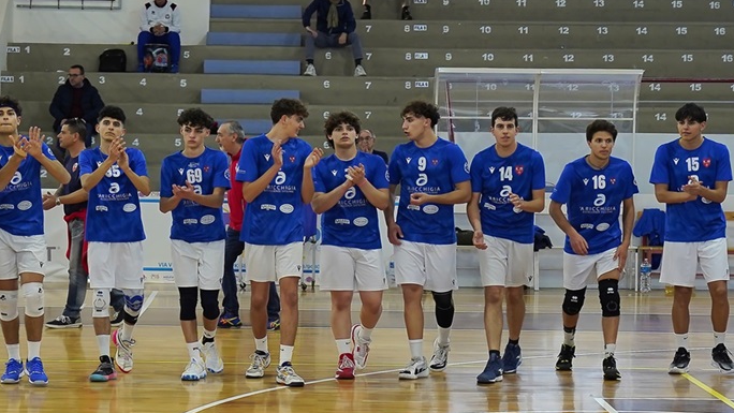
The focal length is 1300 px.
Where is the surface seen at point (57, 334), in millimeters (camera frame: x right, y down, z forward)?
(-3039, 1253, 12749)

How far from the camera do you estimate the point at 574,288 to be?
1065cm

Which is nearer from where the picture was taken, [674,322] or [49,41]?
[674,322]

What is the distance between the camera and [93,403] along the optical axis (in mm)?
9237

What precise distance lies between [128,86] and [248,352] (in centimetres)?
998

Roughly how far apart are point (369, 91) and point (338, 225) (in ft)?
36.0

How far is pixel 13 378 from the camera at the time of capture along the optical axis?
9.88m

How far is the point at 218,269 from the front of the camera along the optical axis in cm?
1001

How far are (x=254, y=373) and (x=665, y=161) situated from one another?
3781 mm

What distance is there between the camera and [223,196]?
9.89m

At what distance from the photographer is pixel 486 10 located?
23190 mm

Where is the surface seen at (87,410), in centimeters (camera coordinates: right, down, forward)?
(-193, 141, 900)

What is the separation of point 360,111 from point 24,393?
11.6 metres

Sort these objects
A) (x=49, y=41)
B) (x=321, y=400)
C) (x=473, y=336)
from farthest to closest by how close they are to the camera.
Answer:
(x=49, y=41)
(x=473, y=336)
(x=321, y=400)

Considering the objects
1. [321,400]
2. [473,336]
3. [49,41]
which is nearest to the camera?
[321,400]

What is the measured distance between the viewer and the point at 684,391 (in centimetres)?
1020

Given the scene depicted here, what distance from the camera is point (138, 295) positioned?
1013 cm

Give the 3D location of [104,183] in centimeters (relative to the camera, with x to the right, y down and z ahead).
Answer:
(-202, -17, 998)

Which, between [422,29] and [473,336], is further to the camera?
[422,29]

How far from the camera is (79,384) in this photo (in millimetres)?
10010

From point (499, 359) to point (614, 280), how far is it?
114 centimetres

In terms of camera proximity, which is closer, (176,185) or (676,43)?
(176,185)

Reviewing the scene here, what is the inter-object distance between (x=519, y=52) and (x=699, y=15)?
12.7 feet
